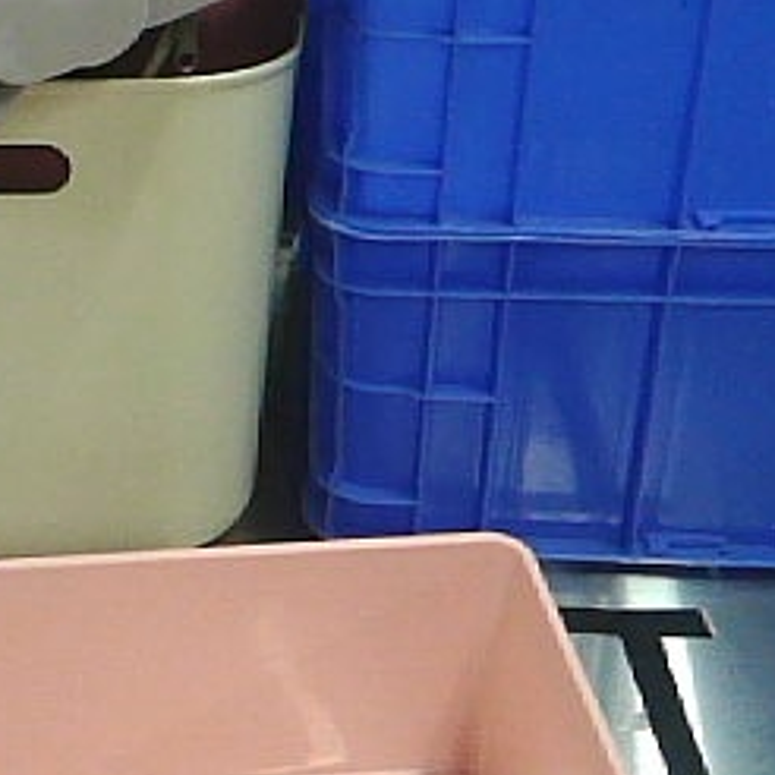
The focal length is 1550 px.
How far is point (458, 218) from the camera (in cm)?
61.2
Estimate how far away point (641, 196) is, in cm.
61.1
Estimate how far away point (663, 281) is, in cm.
62.5
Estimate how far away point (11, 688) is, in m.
0.548
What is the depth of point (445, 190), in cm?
61.1
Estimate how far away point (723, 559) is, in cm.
68.5
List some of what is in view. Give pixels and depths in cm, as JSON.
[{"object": "pink plastic bin", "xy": [382, 770], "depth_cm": 57.4}, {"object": "cream plastic basket", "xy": [45, 326], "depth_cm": 62.6}]
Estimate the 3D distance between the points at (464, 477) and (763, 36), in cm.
22.2
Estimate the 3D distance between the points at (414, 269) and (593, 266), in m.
0.072
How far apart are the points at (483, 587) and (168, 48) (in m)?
0.228
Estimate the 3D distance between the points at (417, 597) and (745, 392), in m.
0.197
